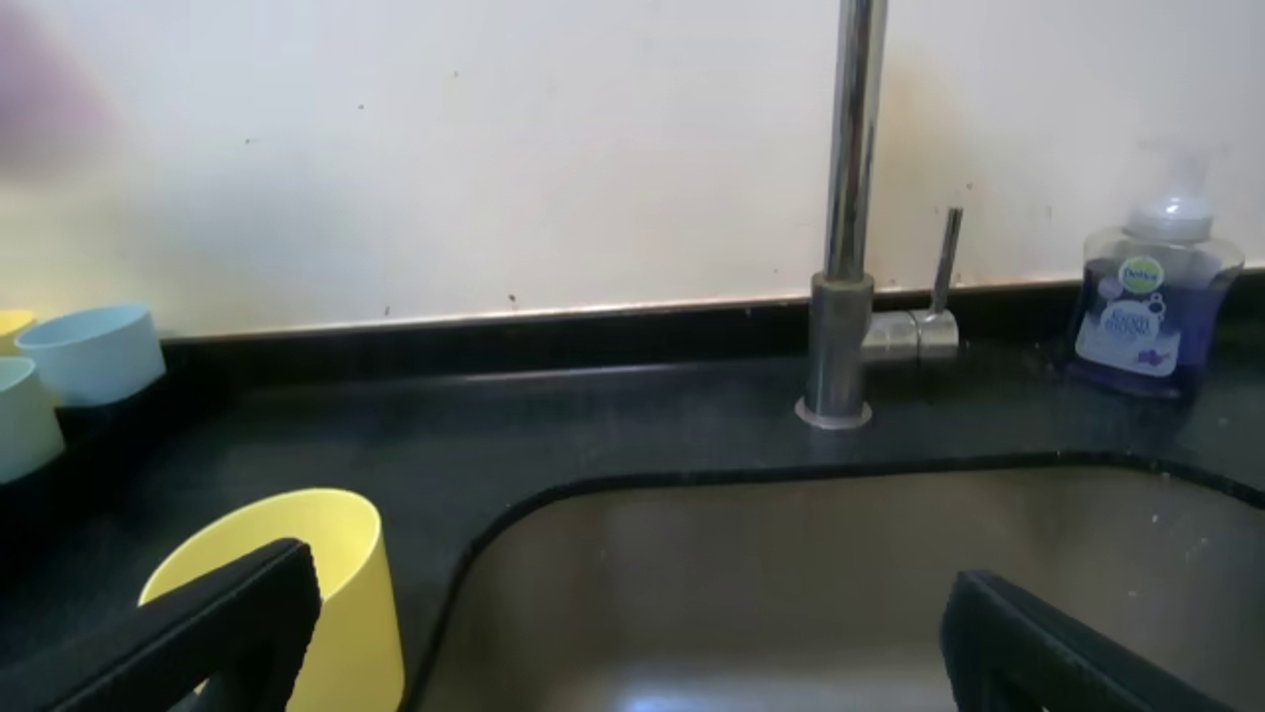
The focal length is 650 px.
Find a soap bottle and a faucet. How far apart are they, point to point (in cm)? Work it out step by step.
Soap bottle: at (1161, 269), depth ≈ 39.0 cm
Faucet: at (858, 337), depth ≈ 38.4 cm
Gap in the image plane ≈ 19.1 cm
Depth gap = 39.0 - 38.4 = 0.6 cm
Straight-line distance = √(gap in the image plane² + depth gap²) = √(19.1² + 0.6²) = 19.1 cm
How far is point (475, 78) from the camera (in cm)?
42.9
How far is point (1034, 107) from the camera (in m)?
0.439
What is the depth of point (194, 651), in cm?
7.1
